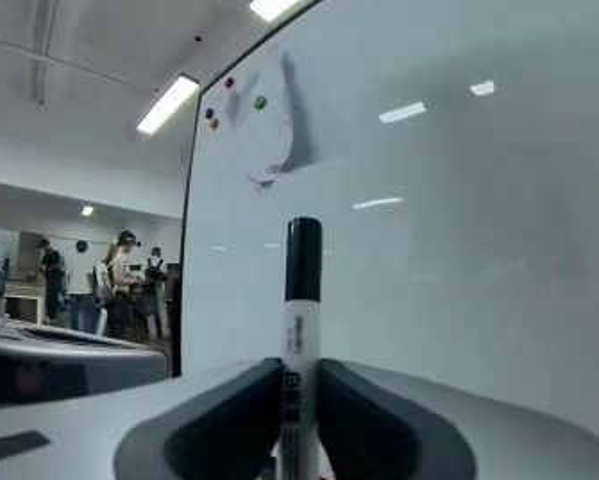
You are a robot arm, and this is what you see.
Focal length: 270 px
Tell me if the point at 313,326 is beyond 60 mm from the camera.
Yes.
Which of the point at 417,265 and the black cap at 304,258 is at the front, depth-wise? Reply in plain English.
The black cap at 304,258 is nearer the lens.
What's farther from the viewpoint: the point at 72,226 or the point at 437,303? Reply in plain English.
I think the point at 72,226.
